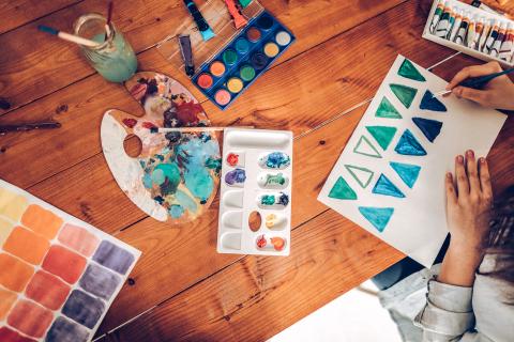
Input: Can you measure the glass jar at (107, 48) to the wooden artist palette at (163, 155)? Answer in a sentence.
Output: It's about 19.1 centimetres.
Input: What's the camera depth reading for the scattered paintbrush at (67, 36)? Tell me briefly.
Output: Close to 78.1 centimetres.
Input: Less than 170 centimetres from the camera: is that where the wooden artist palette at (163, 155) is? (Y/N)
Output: Y
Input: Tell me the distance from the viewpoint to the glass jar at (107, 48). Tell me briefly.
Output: Around 83.7 centimetres.
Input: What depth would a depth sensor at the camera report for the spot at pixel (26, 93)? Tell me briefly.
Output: About 92.8 centimetres from the camera.
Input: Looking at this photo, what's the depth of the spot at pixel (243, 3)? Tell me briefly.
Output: Roughly 96.2 centimetres from the viewpoint.
